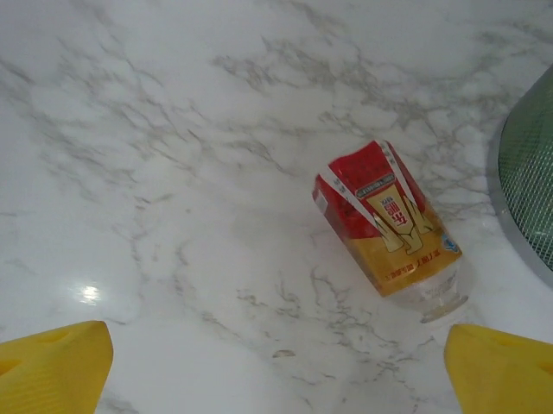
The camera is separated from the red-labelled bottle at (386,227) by 201 mm.
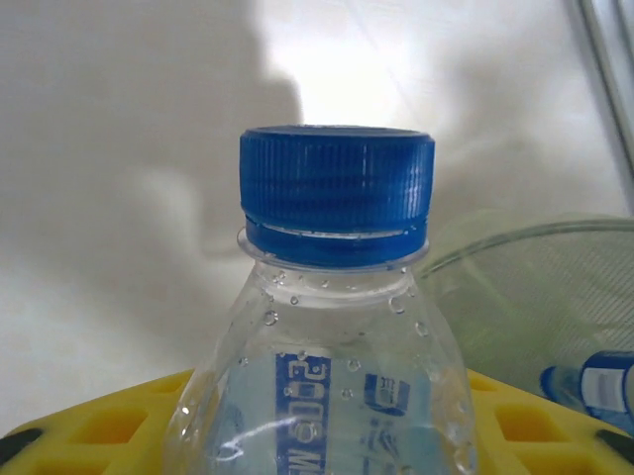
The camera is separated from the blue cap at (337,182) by 77 mm.
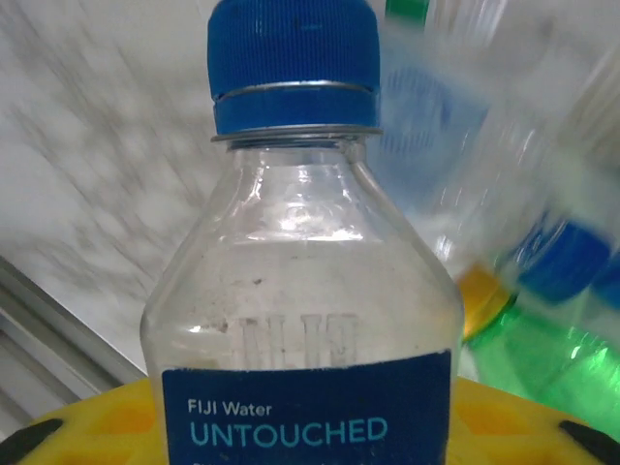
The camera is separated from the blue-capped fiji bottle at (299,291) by 58 mm.
